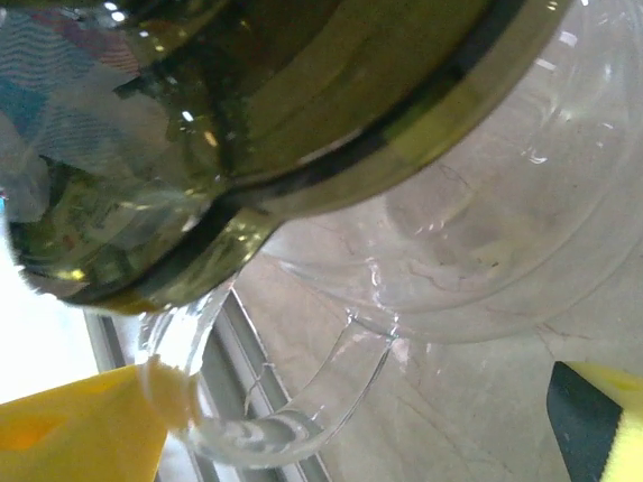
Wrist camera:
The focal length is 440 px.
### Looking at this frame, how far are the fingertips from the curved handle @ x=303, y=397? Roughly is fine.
Estimated at 6 cm.

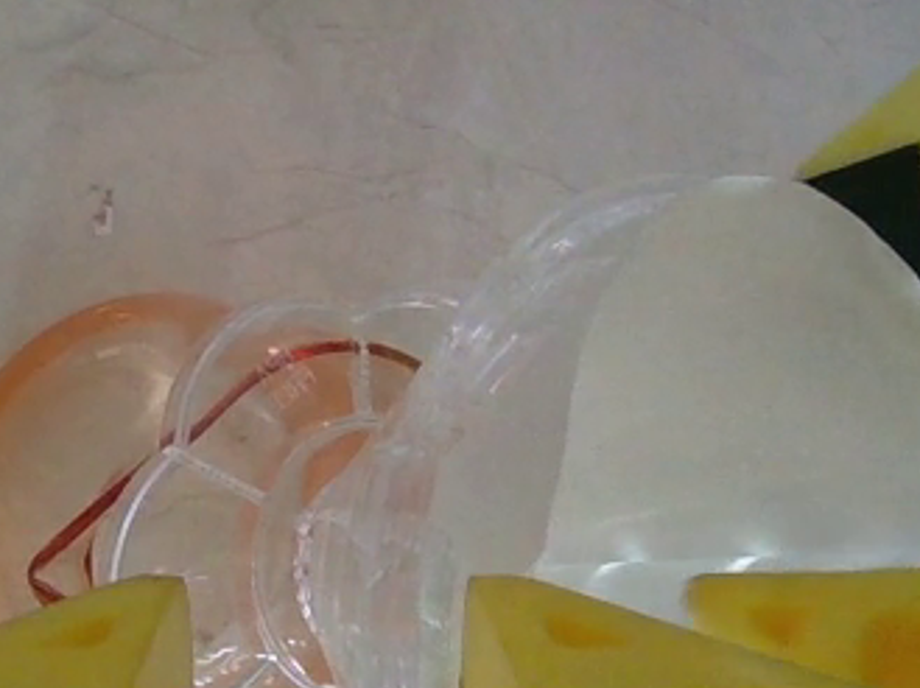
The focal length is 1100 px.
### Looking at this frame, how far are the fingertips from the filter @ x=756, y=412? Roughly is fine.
Estimated at 8 cm.

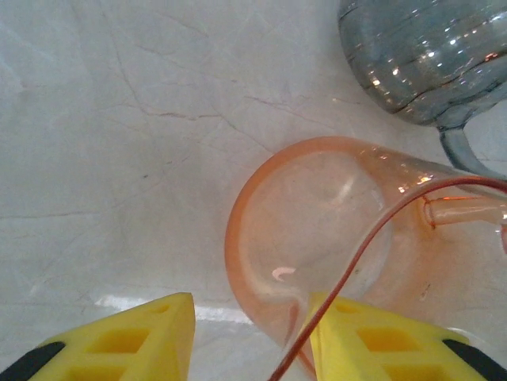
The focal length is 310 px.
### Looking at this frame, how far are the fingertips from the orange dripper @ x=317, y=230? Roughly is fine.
Estimated at 8 cm.

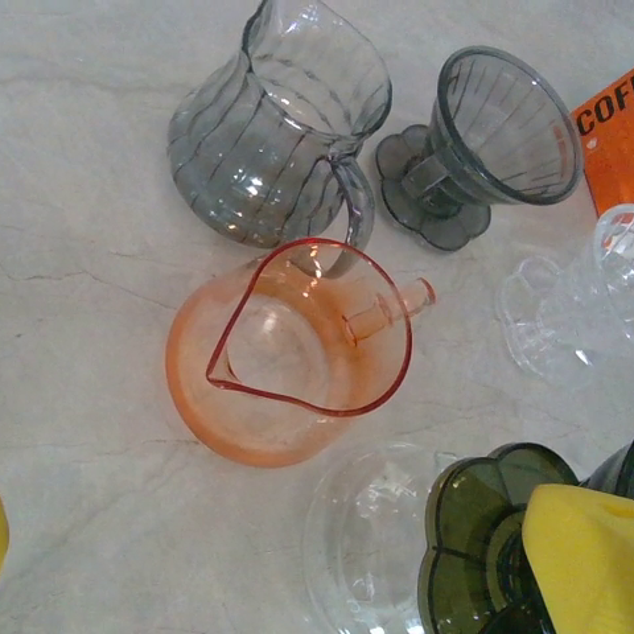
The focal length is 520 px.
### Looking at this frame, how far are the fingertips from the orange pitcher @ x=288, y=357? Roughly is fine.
Estimated at 20 cm.

